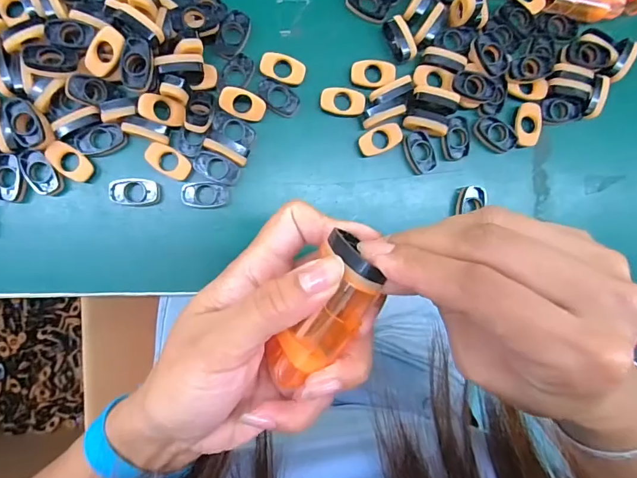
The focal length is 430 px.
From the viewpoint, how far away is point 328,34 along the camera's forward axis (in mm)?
323

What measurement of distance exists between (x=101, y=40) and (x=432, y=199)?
0.261 m

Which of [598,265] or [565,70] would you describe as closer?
[598,265]

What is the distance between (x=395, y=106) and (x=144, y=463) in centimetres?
27.0

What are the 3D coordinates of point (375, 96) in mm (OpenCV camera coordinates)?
(41, -104, 315)

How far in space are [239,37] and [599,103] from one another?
27.3 cm

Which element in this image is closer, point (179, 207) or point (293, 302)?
point (293, 302)

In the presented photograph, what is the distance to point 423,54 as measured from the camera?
1.061 feet

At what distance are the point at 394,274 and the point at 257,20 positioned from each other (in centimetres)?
24.3

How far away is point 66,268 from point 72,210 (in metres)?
0.042

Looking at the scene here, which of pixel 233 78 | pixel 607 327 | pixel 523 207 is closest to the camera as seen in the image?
pixel 607 327

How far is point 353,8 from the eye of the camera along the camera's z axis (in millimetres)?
319

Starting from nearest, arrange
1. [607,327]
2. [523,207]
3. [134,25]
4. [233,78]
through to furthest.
[607,327] < [134,25] < [233,78] < [523,207]

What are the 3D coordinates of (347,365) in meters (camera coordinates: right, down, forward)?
(0.011, 0.051, 0.177)

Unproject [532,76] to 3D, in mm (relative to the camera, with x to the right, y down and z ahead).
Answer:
(160, -122, 328)

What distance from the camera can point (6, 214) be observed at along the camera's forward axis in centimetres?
29.2

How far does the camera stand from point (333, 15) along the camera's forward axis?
0.323 metres

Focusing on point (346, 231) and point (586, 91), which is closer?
point (346, 231)

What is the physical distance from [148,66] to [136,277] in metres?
0.147

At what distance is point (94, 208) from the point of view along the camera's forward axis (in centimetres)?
30.2

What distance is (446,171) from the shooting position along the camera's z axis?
33.7cm

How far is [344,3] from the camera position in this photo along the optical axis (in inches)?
12.71

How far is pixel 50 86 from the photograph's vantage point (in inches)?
10.99
